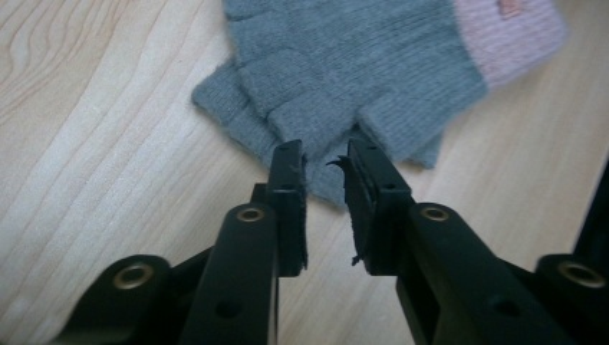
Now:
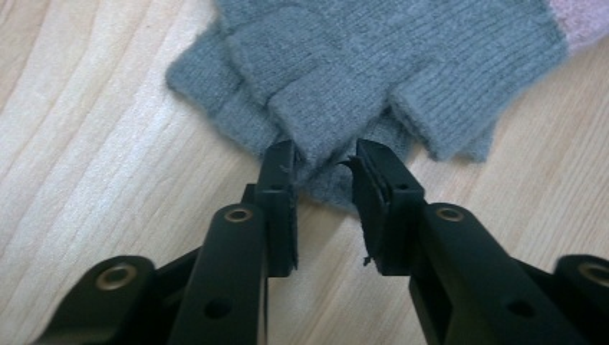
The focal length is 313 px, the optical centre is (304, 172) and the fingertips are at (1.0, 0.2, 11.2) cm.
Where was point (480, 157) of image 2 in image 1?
[429, 165]
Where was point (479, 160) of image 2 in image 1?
[428, 167]
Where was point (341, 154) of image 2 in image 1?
[322, 157]
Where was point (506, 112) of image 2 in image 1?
[452, 133]
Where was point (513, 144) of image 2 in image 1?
[458, 157]
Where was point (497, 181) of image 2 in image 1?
[446, 186]
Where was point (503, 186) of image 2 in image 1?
[451, 190]
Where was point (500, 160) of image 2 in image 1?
[448, 169]
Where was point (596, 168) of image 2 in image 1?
[523, 178]
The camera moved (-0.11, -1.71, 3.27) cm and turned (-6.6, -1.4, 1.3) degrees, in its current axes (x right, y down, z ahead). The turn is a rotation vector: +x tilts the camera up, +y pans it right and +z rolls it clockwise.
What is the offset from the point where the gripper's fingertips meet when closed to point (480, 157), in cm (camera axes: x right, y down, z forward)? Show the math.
Match in image 1: (429, 165)
Lens distortion: small
Without the rotation = (429, 165) rotated by (6.6, 1.4, -1.3) degrees = (439, 125)
Shift in x = 439 - 480 = -41 px
Pixels from centre = 439 - 304 = 135 px
Depth = (focal length * move right - pixels from centre * move ahead) / shift = (313 * (-0.11) - 135 * 3.27) / (-41) = (-34.43 - 441.45) / (-41) = -475.88 / (-41) = 11.6 cm
Right of the camera = (x - centre x) * depth / focal length = (480 - 304) * 11.6 / 313 = 6.5 cm
Down from the camera = (y - centre y) * depth / focal length = (157 - 172) * 11.6 / 313 = -0.6 cm
From the fingertips = (right, down, depth) - fingertips = (6.5, -0.6, 11.6) - (1.0, 0.2, 11.2) = (5.5, -0.8, 0.4) cm
Between the fingers? no
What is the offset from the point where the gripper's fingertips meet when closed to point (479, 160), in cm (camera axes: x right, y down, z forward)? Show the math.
Match in image 1: (428, 167)
Lens distortion: small
Without the rotation = (428, 167) rotated by (6.6, 1.4, -1.3) degrees = (438, 128)
Shift in x = 438 - 479 = -41 px
Pixels from centre = 438 - 304 = 134 px
Depth = (focal length * move right - pixels from centre * move ahead) / shift = (313 * (-0.11) - 134 * 3.27) / (-41) = (-34.43 - 438.18) / (-41) = -472.61 / (-41) = 11.5 cm
Right of the camera = (x - centre x) * depth / focal length = (479 - 304) * 11.5 / 313 = 6.4 cm
Down from the camera = (y - centre y) * depth / focal length = (160 - 172) * 11.5 / 313 = -0.4 cm
From the fingertips = (right, down, depth) - fingertips = (6.4, -0.4, 11.5) - (1.0, 0.2, 11.2) = (5.4, -0.6, 0.3) cm
Between the fingers? no
